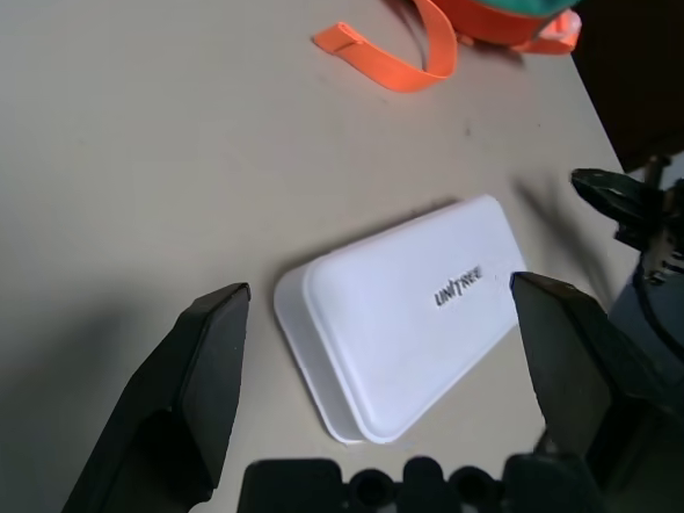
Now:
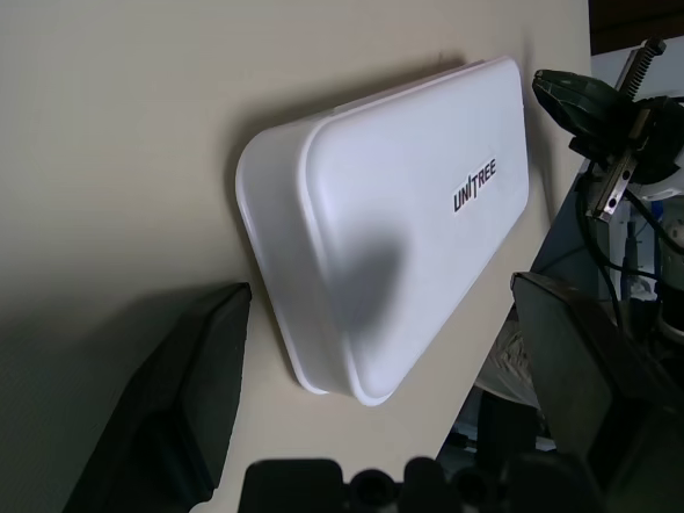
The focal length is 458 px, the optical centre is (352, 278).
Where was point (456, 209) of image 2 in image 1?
[439, 304]
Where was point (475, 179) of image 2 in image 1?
[458, 282]
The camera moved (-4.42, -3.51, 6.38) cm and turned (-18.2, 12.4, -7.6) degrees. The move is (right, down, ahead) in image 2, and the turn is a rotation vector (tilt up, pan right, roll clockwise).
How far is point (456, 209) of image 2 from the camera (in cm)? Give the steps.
Match in image 1: (439, 304)
Lens distortion: small
Without the rotation = (439, 304) rotated by (18.2, -12.4, 7.6) degrees = (345, 161)
Disparity in x = 345 − 456 = -111 px
Pixels from centre = 345 − 352 = -7 px
Depth = (focal length × move right − pixels from centre × move ahead) ÷ disparity = (458 × (-4.42) − (-7) × 6.38) ÷ (-111) = (-2024.36 − (-44.66)) ÷ (-111) = -1979.7 ÷ (-111) = 17.8 cm
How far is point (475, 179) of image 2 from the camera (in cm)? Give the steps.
Match in image 1: (458, 282)
Lens distortion: small
Without the rotation = (458, 282) rotated by (18.2, -12.4, 7.6) degrees = (367, 142)
Disparity in x = 367 − 475 = -108 px
Pixels from centre = 367 − 352 = 15 px
Depth = (focal length × move right − pixels from centre × move ahead) ÷ disparity = (458 × (-4.42) − 15 × 6.38) ÷ (-108) = (-2024.36 − 95.7) ÷ (-108) = -2120.06 ÷ (-108) = 19.6 cm
